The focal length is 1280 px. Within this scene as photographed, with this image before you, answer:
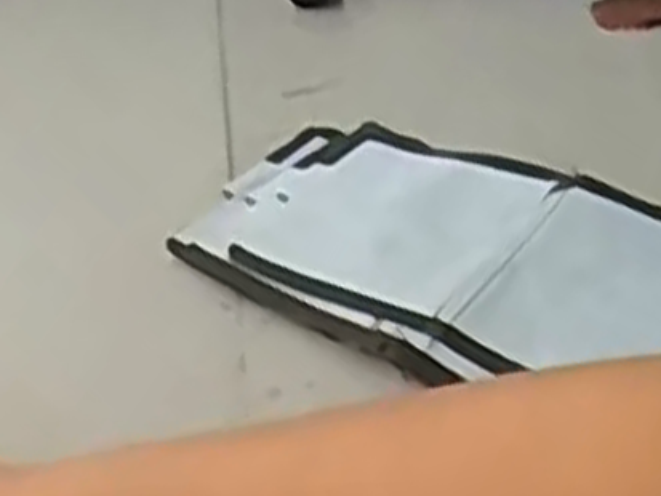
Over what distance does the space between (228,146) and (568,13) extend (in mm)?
237

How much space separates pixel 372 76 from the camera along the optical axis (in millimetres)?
736

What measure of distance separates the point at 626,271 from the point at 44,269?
0.840ft

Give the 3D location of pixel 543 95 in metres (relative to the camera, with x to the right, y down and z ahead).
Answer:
(0.119, -0.085, 0.708)

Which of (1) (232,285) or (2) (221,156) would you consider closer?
(1) (232,285)

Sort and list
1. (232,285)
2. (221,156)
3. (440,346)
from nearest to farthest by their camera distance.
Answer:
(440,346)
(232,285)
(221,156)

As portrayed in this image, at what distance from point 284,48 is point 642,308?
0.31 m

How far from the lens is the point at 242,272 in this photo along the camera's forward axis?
56.3cm

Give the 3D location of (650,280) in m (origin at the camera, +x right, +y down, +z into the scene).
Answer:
(0.136, 0.014, 0.538)

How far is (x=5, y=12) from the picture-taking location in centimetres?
79.2

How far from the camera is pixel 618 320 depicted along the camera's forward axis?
518 mm

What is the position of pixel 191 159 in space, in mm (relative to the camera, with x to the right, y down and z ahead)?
(-70, -45, 651)

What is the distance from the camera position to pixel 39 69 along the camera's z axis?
753 millimetres

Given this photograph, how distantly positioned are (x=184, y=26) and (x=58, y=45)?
7.6 cm

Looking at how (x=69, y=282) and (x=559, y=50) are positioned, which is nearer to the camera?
(x=69, y=282)

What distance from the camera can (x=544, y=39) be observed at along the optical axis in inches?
28.80

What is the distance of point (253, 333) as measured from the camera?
1.757 feet

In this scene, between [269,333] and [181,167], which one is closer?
[269,333]

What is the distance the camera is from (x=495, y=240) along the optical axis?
0.55m

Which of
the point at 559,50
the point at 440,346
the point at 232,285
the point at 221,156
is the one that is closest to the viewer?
the point at 440,346

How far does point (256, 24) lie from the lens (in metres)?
0.77

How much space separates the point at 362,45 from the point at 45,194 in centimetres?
21.3

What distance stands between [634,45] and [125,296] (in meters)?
0.34
